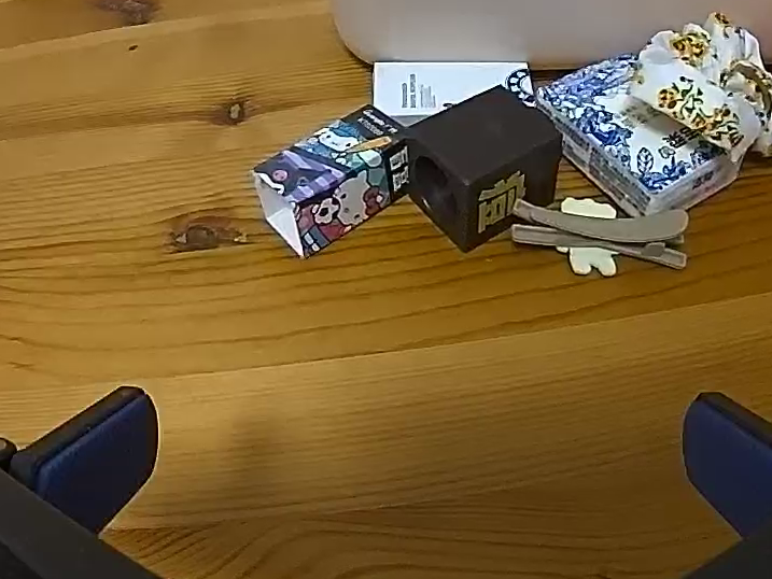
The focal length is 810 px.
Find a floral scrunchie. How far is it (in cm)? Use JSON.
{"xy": [714, 89], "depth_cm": 24.1}
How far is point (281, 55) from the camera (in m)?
0.333
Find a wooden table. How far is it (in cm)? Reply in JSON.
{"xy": [46, 149], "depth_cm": 29.6}
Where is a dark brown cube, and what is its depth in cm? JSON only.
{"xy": [482, 165], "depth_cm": 24.0}
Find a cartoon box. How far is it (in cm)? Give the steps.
Pixel: (332, 192)
Edges: (266, 221), (400, 143)
Size in the image = √((400 - 266)² + (221 - 143)²) = 155 px
Real size ≈ 5.0 cm
Distance = focal length · real size / size in the image = 810 · 5.0 / 155 = 26.1 cm
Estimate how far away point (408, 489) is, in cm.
20.1
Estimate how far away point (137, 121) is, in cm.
30.6
